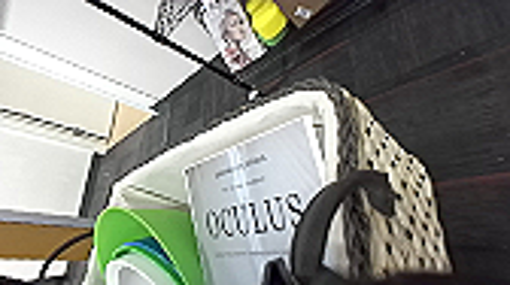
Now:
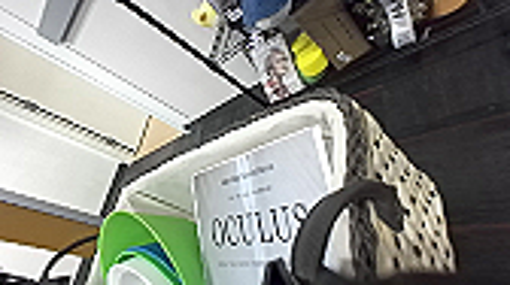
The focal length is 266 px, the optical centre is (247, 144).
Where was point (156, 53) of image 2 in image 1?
[101, 29]
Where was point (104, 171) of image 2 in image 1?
[78, 164]
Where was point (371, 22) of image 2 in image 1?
out of view
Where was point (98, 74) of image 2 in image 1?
[42, 61]
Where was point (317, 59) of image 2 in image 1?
[274, 17]
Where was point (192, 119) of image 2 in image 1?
[159, 99]
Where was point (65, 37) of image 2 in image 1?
out of view
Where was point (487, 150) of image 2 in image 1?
[459, 99]
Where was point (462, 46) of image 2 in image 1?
out of view
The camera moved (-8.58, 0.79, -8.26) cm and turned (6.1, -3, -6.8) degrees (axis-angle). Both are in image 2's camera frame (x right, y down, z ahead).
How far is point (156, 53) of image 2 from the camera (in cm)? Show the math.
Same point in image 1: (101, 29)
Lens distortion: small
Corrected for the turn = (101, 29) rotated by (-6.1, 3, 6.8) degrees = (136, 49)
Shift in x = 136 - 156 = -20 px
Pixels from centre = 136 - 247 = -111 px
Depth = (focal length * move right - pixels from centre * move ahead) / shift = (266 * (-8.58) - (-111) * (-8.26)) / (-20) = (-2282.28 - 916.86) / (-20) = -3199.14 / (-20) = 160.0 cm
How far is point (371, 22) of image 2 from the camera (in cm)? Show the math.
Same point in image 1: out of view, so can't triangulate
Depth by eye ~ 88.5 cm
